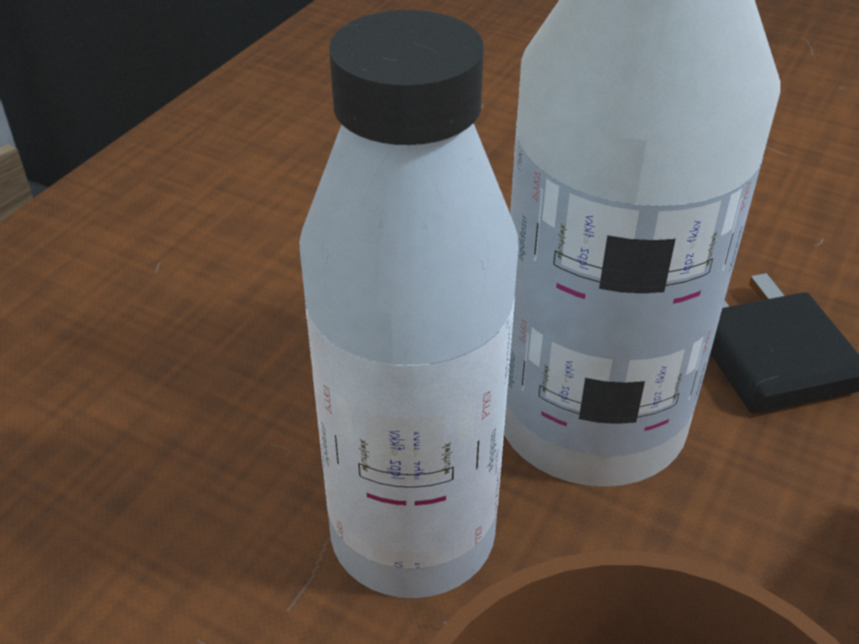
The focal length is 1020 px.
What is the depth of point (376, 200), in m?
0.20
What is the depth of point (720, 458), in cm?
32.4
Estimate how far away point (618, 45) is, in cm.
22.7
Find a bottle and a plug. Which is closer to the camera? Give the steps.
Bottle: pixel (409, 306), depth ≈ 21.2 cm
Plug: pixel (783, 350), depth ≈ 34.1 cm
Depths: 21.2 < 34.1
Closer: bottle
